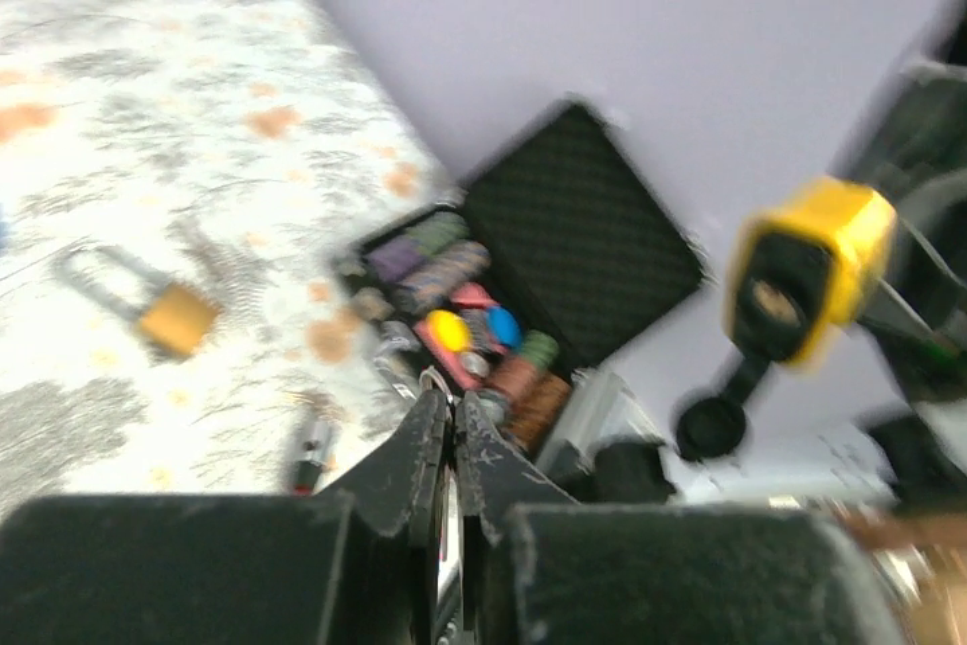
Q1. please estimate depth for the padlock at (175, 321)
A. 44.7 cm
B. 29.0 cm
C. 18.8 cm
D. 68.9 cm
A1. A

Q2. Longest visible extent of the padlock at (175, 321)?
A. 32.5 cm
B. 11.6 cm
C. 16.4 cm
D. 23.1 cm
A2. B

